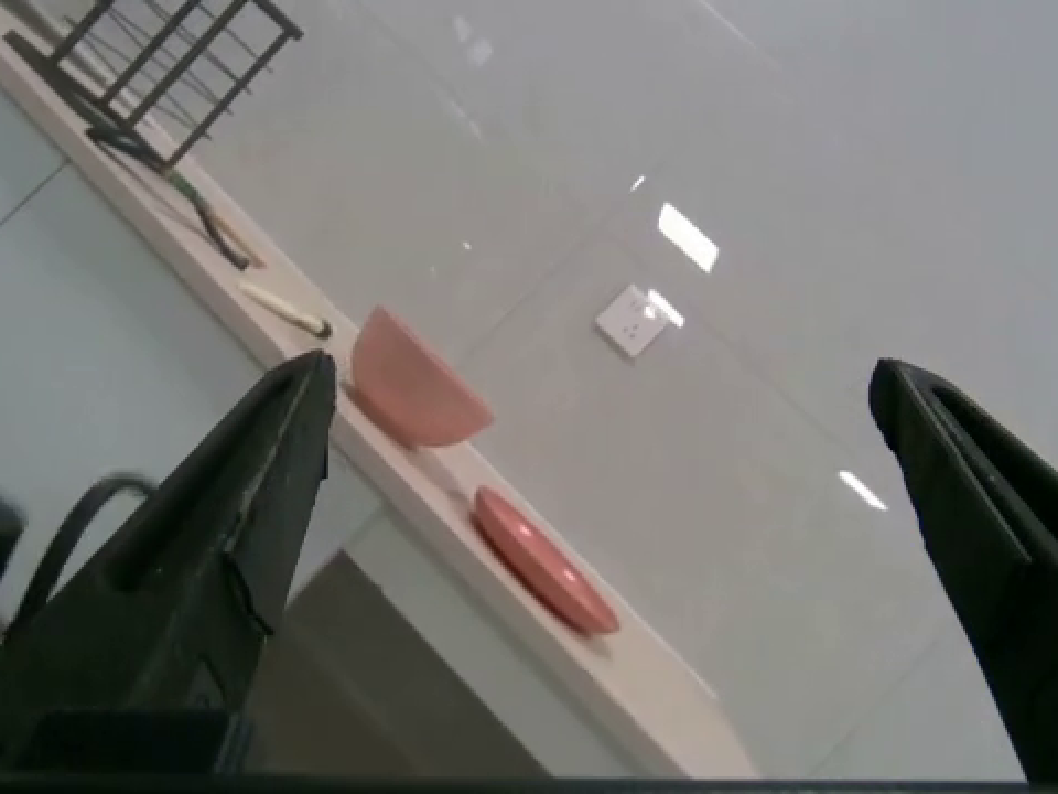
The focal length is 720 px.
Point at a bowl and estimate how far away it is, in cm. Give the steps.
Position in the image: (413, 395)
Edges: (357, 340), (458, 442)
Span in the image = sqrt((458 - 357)**2 + (442 - 340)**2) = 144 px
Real span ~ 11.9 cm
Distance from the camera = focal length * real span / span in the image = 720 * 11.9 / 144 = 59.5 cm
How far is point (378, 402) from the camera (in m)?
0.577
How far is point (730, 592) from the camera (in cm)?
102.6
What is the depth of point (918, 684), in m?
0.981
